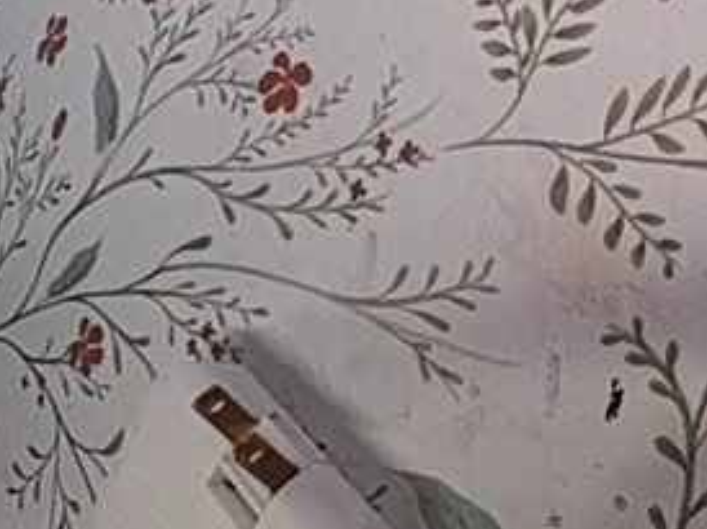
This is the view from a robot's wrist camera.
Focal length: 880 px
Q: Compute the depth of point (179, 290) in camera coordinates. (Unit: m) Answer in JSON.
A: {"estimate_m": 0.195}
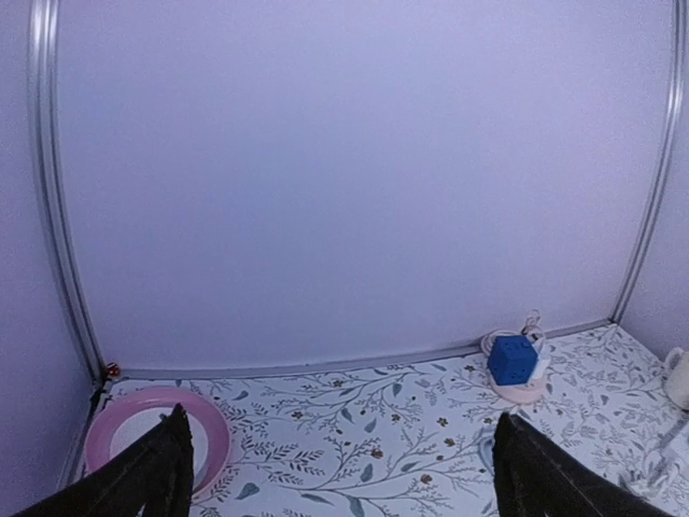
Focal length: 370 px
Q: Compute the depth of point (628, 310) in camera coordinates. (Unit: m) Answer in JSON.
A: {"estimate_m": 0.766}
